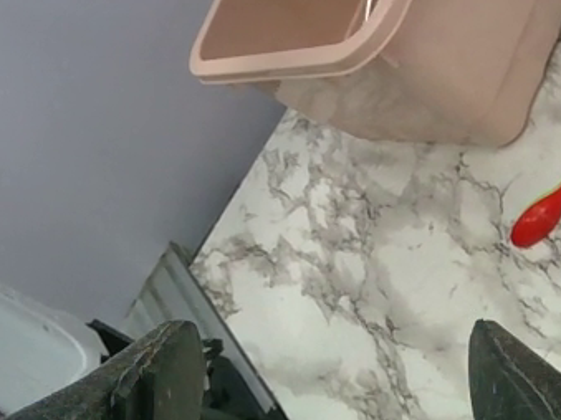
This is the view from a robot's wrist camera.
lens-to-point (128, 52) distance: 67.0 cm.
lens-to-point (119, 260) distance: 74.6 cm.
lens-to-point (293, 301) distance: 55.7 cm.
